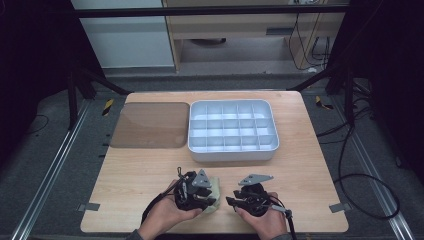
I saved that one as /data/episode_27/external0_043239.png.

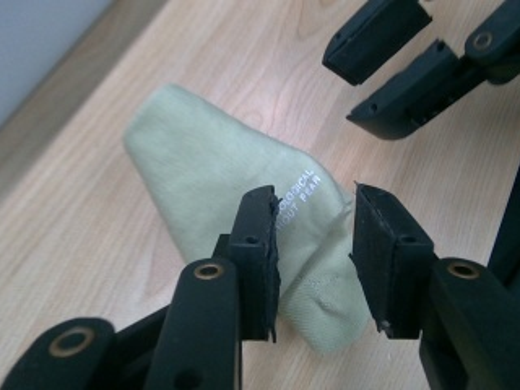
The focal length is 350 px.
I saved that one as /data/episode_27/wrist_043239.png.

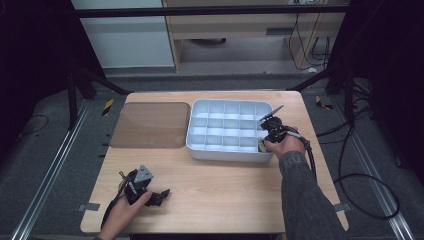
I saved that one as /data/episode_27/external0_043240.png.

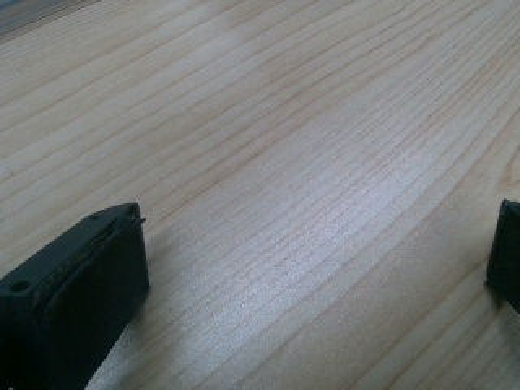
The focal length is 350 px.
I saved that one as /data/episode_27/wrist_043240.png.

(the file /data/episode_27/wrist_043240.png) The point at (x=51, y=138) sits 12.2 centimetres from the camera.
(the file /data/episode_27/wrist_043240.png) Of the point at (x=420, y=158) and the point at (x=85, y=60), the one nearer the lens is the point at (x=420, y=158).
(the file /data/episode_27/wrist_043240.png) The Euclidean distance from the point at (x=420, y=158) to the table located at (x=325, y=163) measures 3.0 centimetres.
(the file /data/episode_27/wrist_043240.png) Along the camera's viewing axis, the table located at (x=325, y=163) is 11.1 centimetres out.
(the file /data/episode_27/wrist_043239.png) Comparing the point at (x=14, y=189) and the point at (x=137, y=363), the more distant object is the point at (x=14, y=189).
